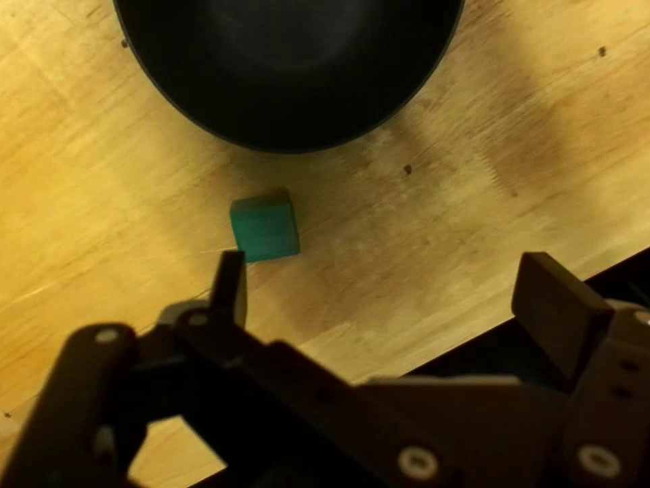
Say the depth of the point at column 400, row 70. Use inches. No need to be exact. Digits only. 11
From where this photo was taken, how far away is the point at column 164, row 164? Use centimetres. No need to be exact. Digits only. 35
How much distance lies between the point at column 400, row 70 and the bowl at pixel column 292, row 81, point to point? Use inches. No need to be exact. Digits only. 3
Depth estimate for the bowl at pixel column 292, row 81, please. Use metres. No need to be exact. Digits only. 0.31
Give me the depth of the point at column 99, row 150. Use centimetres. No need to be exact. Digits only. 34
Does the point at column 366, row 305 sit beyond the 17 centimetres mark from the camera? Yes.
